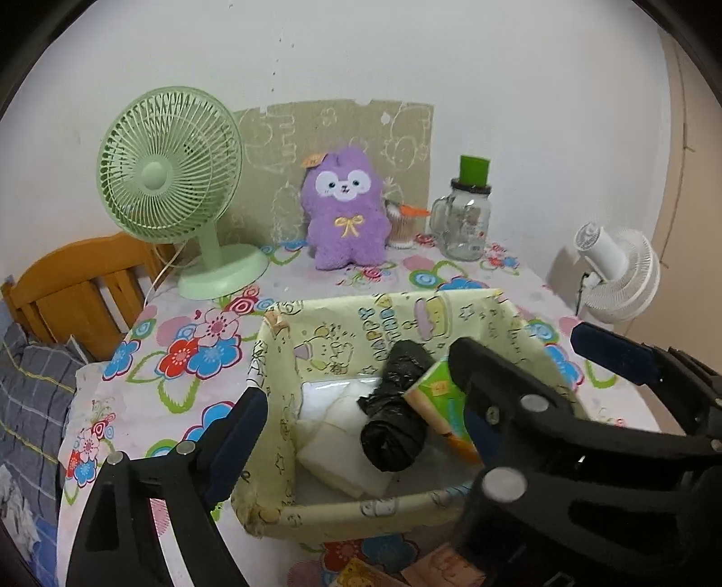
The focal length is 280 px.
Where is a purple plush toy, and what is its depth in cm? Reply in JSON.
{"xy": [345, 212], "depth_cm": 41.1}
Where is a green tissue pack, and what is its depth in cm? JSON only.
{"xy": [439, 388], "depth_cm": 16.9}
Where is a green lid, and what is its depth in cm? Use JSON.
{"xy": [474, 171], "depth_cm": 38.4}
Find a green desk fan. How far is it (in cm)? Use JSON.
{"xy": [172, 180], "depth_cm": 23.8}
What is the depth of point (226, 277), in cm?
39.9
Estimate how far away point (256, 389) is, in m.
0.108
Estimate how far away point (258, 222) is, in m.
0.511
